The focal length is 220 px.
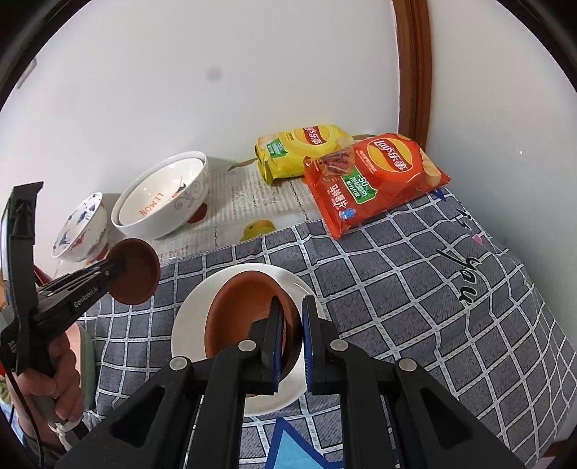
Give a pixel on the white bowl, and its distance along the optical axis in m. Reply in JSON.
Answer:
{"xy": [195, 325], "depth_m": 0.170}

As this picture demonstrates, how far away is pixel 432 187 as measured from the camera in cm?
25.9

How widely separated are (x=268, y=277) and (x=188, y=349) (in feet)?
0.340

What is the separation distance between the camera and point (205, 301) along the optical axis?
0.588ft

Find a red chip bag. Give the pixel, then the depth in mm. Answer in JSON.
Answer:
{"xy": [371, 177], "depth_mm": 249}

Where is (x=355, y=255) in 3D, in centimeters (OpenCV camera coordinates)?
(6.9, 1.0, 23.8)

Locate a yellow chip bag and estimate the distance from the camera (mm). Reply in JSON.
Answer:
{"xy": [303, 148], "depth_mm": 334}

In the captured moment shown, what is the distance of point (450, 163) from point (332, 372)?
50.7cm

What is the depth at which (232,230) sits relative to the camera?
0.292 metres

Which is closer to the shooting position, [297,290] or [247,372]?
[247,372]

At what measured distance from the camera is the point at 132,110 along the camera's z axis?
28.2 centimetres

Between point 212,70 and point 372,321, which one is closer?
point 372,321

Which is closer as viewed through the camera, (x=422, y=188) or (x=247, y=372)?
(x=247, y=372)

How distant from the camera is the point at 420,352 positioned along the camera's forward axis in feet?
0.503

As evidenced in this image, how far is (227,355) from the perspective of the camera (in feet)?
0.232

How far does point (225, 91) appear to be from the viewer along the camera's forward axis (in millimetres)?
324

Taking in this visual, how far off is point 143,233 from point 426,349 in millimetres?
372

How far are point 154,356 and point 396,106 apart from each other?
64.7cm

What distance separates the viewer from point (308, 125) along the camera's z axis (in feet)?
1.355

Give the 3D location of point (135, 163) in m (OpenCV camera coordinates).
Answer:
(-0.333, -0.174, 0.360)
